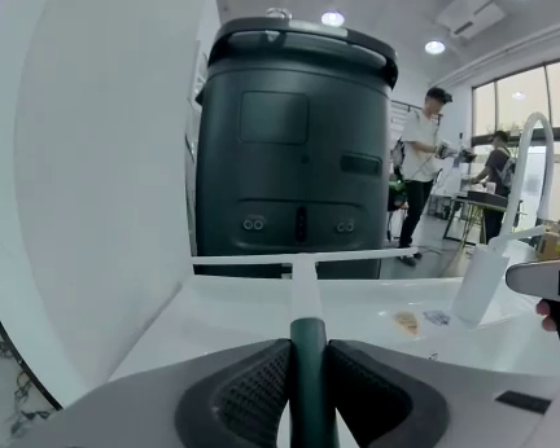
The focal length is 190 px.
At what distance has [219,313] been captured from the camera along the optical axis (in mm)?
232

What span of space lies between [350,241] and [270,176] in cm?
26.5

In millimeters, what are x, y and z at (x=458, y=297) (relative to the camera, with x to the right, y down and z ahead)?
(273, 108, 216)

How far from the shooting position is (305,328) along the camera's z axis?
0.319 feet

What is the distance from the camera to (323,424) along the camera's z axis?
62 mm

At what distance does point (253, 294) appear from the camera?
265 millimetres

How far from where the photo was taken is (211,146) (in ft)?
1.500

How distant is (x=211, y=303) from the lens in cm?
24.9

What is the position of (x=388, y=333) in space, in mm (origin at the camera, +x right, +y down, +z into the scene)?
(134, 137, 198)

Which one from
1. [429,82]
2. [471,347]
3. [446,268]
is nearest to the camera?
[471,347]

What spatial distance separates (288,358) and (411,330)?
21.2 centimetres

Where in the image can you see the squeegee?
(311, 434)

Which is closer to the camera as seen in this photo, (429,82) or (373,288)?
(373,288)

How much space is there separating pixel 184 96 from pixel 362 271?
0.566m

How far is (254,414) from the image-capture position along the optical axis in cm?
5.8

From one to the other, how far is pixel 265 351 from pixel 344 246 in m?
0.457

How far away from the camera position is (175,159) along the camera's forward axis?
10.62 inches

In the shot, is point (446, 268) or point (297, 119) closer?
point (297, 119)
